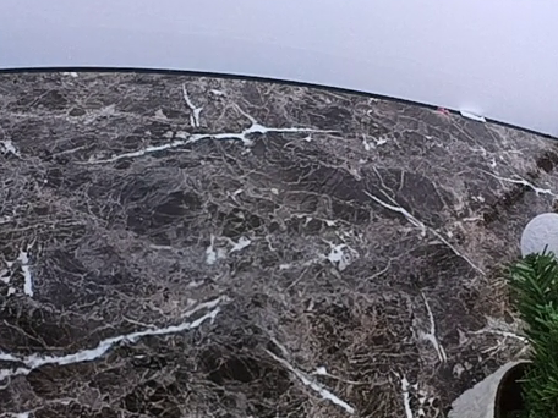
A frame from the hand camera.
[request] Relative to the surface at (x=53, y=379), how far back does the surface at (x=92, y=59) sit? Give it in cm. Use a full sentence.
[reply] The additional distance from the camera to the surface at (x=92, y=59), beyond the surface at (x=53, y=379), is 20.6 cm.
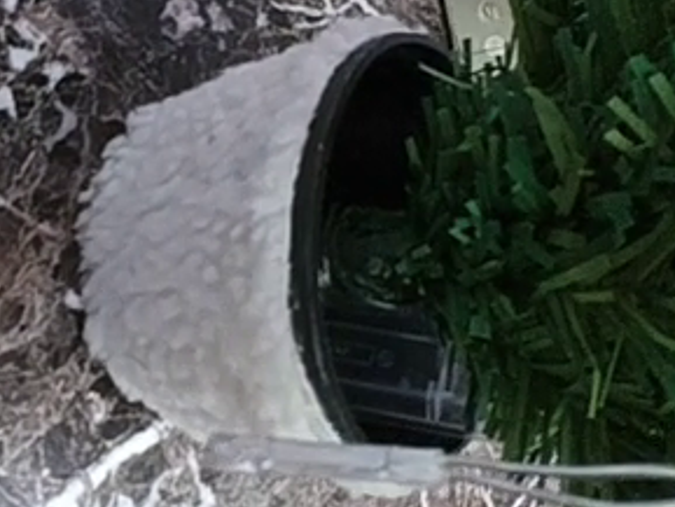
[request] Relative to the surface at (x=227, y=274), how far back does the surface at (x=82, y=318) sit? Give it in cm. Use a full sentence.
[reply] The additional distance from the camera to the surface at (x=82, y=318), beyond the surface at (x=227, y=274), is 3.7 cm.
